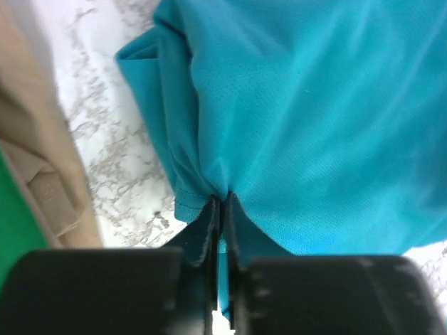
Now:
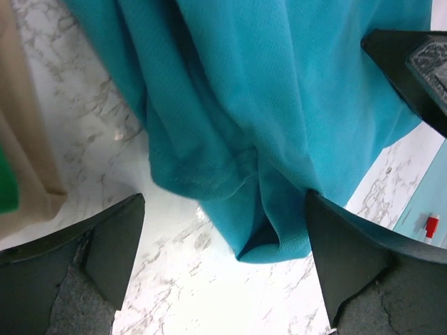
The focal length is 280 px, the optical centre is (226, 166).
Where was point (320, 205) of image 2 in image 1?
on the gripper
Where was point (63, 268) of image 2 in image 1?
on the gripper
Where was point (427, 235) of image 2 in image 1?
out of view
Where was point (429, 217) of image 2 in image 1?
out of view
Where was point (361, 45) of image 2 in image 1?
moved
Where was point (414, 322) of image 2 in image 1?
on the gripper
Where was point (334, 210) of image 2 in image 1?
on the gripper
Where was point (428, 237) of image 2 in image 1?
out of view
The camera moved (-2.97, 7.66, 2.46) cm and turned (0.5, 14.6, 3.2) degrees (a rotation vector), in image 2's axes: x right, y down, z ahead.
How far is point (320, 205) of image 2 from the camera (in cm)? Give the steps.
Same point in image 1: it moves with the camera, so can't triangulate
Depth by eye ~ 12.4 cm
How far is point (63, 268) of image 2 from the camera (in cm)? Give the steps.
Same point in image 1: it moves with the camera, so can't triangulate
Depth by eye ~ 7.6 cm
